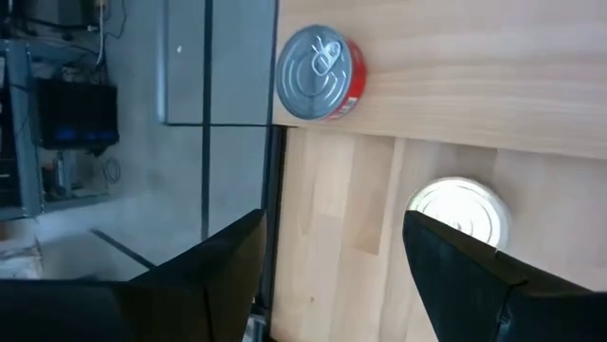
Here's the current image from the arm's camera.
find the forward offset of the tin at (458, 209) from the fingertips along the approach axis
approx. 13.7 centimetres
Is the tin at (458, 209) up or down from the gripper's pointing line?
down
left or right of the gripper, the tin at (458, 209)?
right
